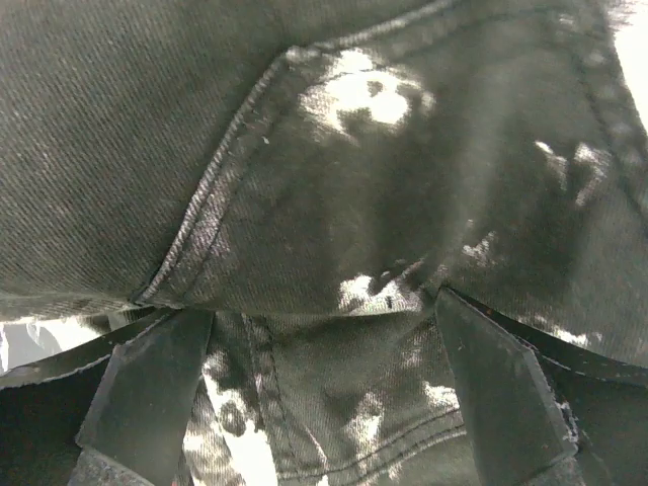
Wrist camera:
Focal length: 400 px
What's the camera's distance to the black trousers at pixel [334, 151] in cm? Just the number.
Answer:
10.9
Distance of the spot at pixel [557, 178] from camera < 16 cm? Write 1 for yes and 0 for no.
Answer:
1
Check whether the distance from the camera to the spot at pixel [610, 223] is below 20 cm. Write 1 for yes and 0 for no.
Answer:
1
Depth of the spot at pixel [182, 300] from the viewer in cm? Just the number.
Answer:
10.7
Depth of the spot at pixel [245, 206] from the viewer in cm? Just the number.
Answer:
10.2
